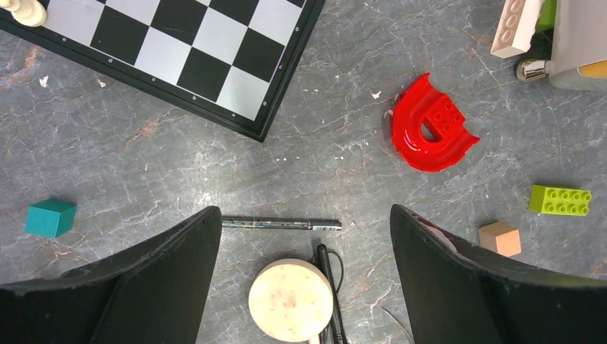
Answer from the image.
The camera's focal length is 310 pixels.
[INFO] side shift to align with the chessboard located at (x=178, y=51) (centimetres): 11 to the left
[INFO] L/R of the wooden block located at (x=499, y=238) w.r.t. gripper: right
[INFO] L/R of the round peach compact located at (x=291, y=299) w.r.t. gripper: left
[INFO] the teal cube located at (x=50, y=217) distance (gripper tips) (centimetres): 26
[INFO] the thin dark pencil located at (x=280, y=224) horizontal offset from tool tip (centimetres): 3 to the left
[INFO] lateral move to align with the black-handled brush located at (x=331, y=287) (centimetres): 3 to the right
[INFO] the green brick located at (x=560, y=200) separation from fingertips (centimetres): 37
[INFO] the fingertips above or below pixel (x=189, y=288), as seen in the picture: above
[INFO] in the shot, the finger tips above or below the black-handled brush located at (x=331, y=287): above
